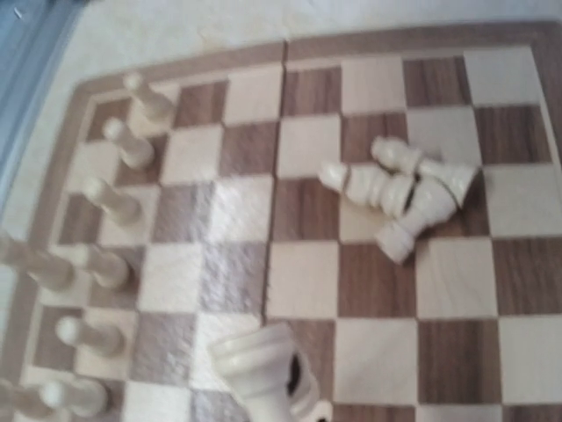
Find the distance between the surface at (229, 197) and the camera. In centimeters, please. The surface at (229, 197) sits about 20.0 cm away.
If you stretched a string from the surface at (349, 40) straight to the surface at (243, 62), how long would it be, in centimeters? Roughly 5.7 cm.
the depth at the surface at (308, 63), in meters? The depth is 0.220 m.
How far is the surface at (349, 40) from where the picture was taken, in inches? About 8.6 in.
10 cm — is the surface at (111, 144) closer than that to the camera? no
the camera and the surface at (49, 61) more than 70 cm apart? no
